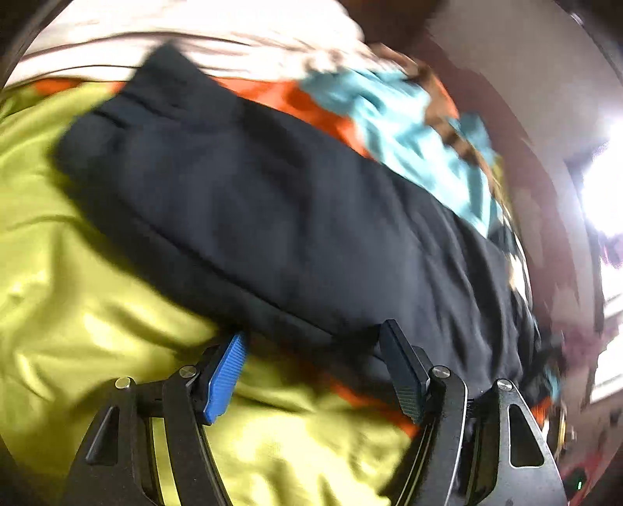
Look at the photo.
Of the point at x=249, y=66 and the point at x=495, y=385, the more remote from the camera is the point at x=249, y=66.
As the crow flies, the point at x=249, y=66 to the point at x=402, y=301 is 9 inches.
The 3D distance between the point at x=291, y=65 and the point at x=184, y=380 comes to 10 inches.
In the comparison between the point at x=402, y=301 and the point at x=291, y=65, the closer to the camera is the point at x=402, y=301.
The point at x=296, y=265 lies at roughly 4 inches from the camera.
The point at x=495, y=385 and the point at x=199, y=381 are 4 inches apart.
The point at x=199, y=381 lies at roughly 3 inches from the camera.
